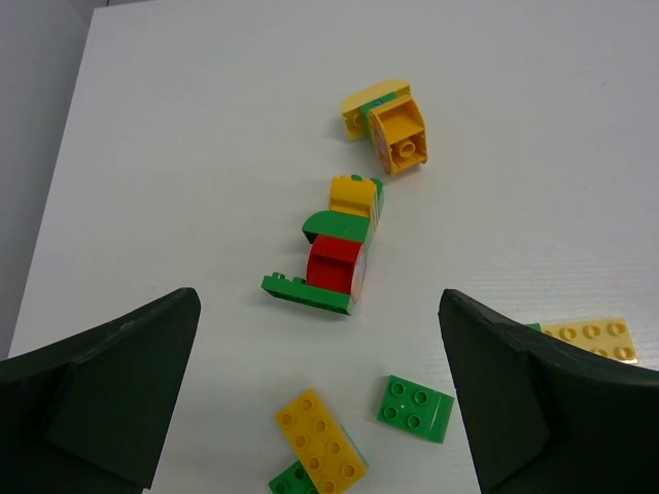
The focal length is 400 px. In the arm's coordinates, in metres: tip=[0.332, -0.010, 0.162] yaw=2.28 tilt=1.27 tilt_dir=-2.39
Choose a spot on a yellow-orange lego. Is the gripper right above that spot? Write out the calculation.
Yellow-orange lego: pixel (327, 455)
Spot straight below the gripper: (356, 355)
Error right in the picture ~ -0.018 m
Error up in the picture ~ -0.067 m
Picture right, in the arm's axes = (cos(yaw), sin(yaw)) = (cos(2.28), sin(2.28)) = (-0.651, 0.759)
Picture up, in the arm's axes = (-sin(yaw), cos(yaw)) = (-0.759, -0.651)
Move = error right * picture right + error up * picture up = -0.018 * (-0.651, 0.759) + (-0.067) * (-0.759, -0.651) = (0.063, 0.030) m
New position = tip + move = (0.332, -0.010) + (0.063, 0.030) = (0.395, 0.020) m
Length of the move = sqrt(0.063**2 + 0.030**2) = 0.070 m
Lined up (within 0.02 m)? 0.070 >= 0.02, so no
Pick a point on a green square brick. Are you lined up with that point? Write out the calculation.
Green square brick: pixel (413, 407)
Spot straight below the gripper: (356, 355)
Error right in the picture ~ 0.039 m
Error up in the picture ~ -0.037 m
Picture right, in the arm's axes = (cos(yaw), sin(yaw)) = (cos(2.28), sin(2.28)) = (-0.651, 0.759)
Picture up, in the arm's axes = (-sin(yaw), cos(yaw)) = (-0.759, -0.651)
Move = error right * picture right + error up * picture up = 0.039 * (-0.651, 0.759) + (-0.037) * (-0.759, -0.651) = (0.003, 0.054) m
New position = tip + move = (0.332, -0.010) + (0.003, 0.054) = (0.335, 0.044) m
Length of the move = sqrt(0.003**2 + 0.054**2) = 0.054 m
Lined up (within 0.02 m)? 0.054 >= 0.02, so no
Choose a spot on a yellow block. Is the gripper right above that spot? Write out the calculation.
Yellow block: pixel (399, 86)
Spot straight below the gripper: (356, 355)
Error right in the picture ~ 0.047 m
Error up in the picture ~ 0.213 m
Picture right, in the arm's axes = (cos(yaw), sin(yaw)) = (cos(2.28), sin(2.28)) = (-0.651, 0.759)
Picture up, in the arm's axes = (-sin(yaw), cos(yaw)) = (-0.759, -0.651)
Move = error right * picture right + error up * picture up = 0.047 * (-0.651, 0.759) + 0.213 * (-0.759, -0.651) = (-0.192, -0.103) m
New position = tip + move = (0.332, -0.010) + (-0.192, -0.103) = (0.140, -0.113) m
Length of the move = sqrt((-0.192)**2 + (-0.103)**2) = 0.218 m
Lined up (within 0.02 m)? 0.218 >= 0.02, so no
